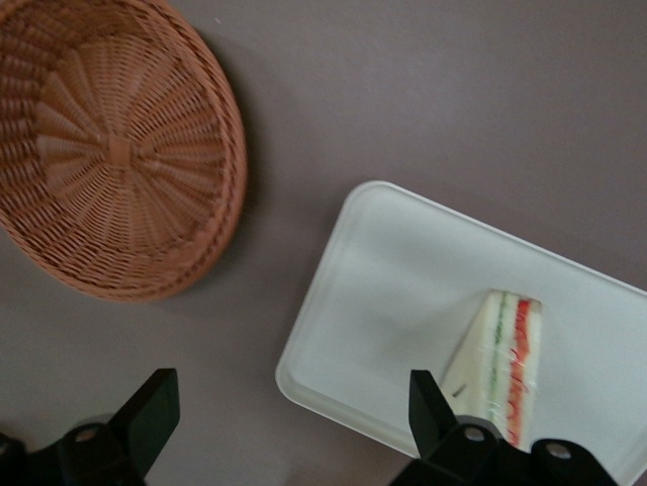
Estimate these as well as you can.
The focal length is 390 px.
**lateral offset of the basket at pixel <124, 164> from the gripper fingers?**
left by 19.3 centimeters

**Along the approach direction, how far must the gripper still advance to reach the basket at pixel <124, 164>?**
roughly 25.7 centimeters

**What vertical offset, in the gripper frame, lies between the basket at pixel <124, 164> and the gripper's approach axis?**
up by 9.7 centimeters

